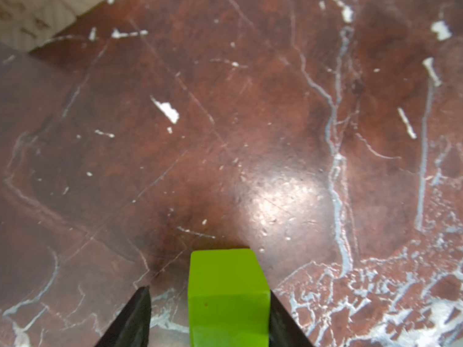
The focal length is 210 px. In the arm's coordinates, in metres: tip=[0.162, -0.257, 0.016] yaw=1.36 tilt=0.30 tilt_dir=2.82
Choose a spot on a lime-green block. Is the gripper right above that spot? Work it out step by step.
Lime-green block: pixel (228, 306)
Spot straight below the gripper: (205, 302)
Error right in the image: about 0.006 m
Error up in the image: about 0.014 m
Image right, in the arm's axes = (cos(yaw), sin(yaw)) = (cos(1.36), sin(1.36)) = (0.209, 0.978)
Image up, in the arm's axes = (-sin(yaw), cos(yaw)) = (-0.978, 0.209)
Move = error right * image right + error up * image up = 0.006 * (0.209, 0.978) + 0.014 * (-0.978, 0.209) = (-0.012, 0.009) m
New position = tip + move = (0.162, -0.257) + (-0.012, 0.009) = (0.150, -0.248) m
Distance to move = sqrt((-0.012)^2 + 0.009^2) = 0.015 m
Lined up (within 0.02 m)? 0.015 < 0.02, so yes
